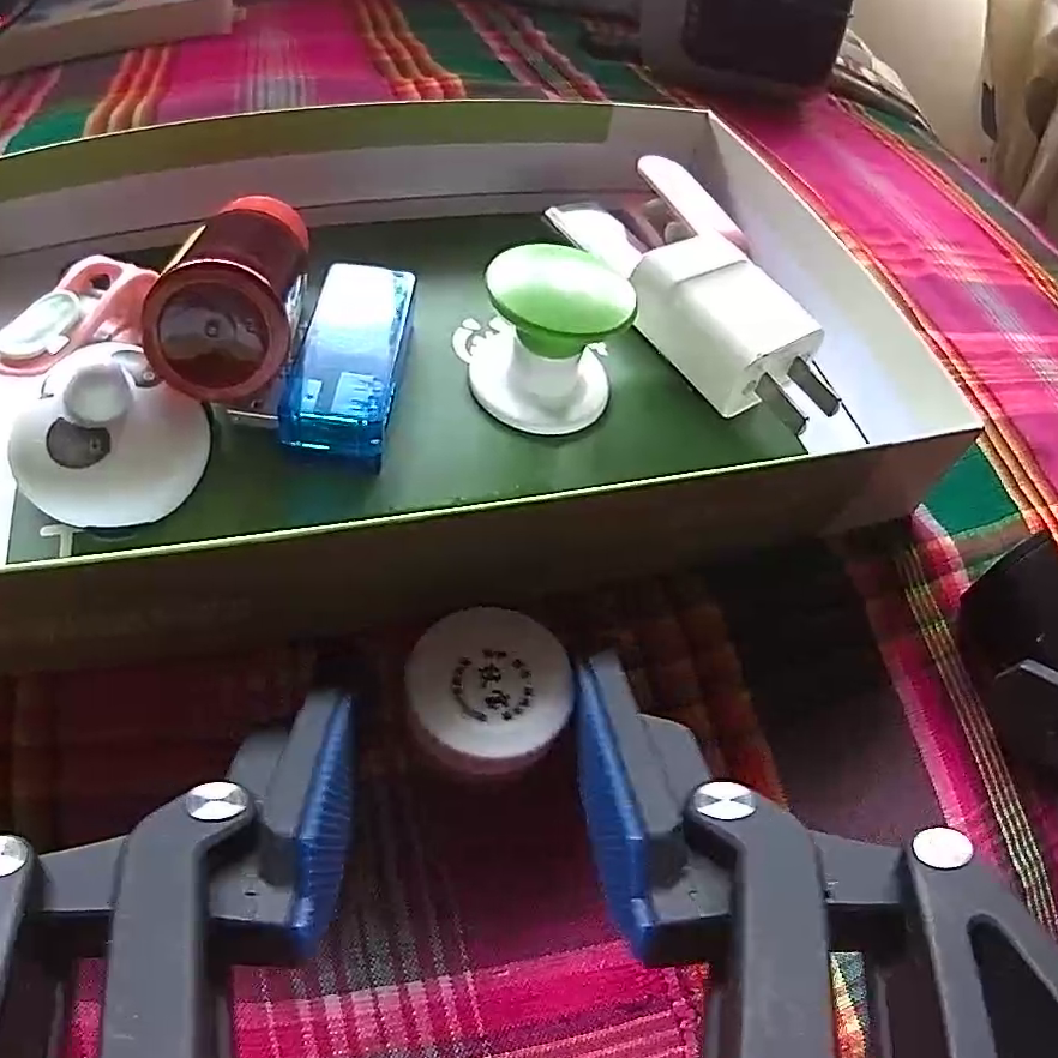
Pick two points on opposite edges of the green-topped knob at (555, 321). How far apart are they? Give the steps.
Physical size ≈ 4.3 cm
Edge pixels: (536, 433), (568, 247)
Size in the image = √((568 − 536)² + (433 − 247)²) = 189 px
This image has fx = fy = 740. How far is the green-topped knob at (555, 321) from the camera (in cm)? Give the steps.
Distance from the camera = focal length × physical size / size in the image = 740 × 4.3 / 189 = 16.8 cm
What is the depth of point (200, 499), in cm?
14.7
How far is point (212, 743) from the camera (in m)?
0.117
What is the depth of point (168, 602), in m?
0.108
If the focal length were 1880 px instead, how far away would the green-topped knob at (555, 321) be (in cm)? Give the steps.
Distance from the camera = focal length × physical size / size in the image = 1880 × 4.3 / 189 = 42.8 cm
